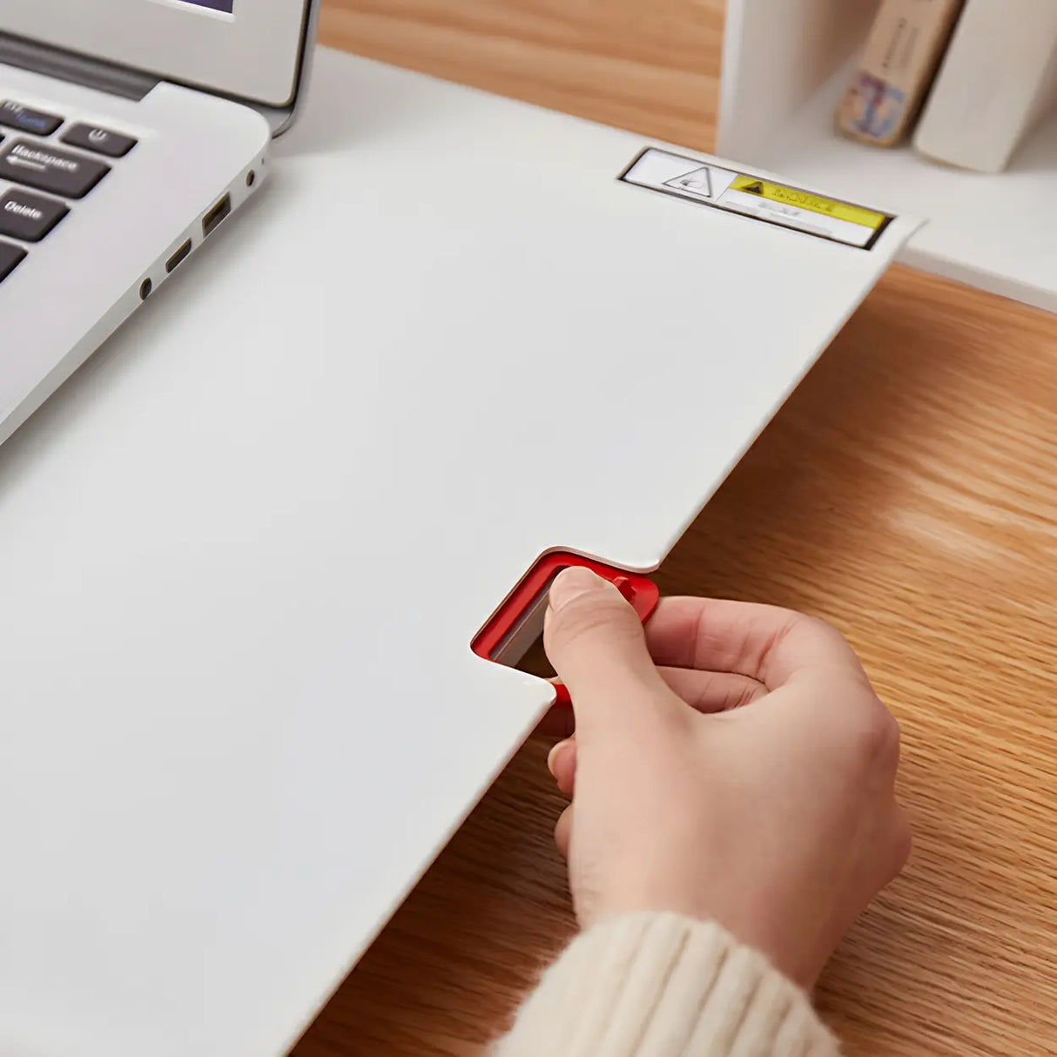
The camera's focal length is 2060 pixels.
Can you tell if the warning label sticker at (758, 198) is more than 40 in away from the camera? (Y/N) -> N
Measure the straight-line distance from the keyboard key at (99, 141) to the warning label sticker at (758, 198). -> About 15.0 cm apart.
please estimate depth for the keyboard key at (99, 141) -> It's 45.1 cm away.
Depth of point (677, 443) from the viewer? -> The camera is 41.8 cm from point (677, 443).
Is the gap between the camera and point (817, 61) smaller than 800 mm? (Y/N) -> Y
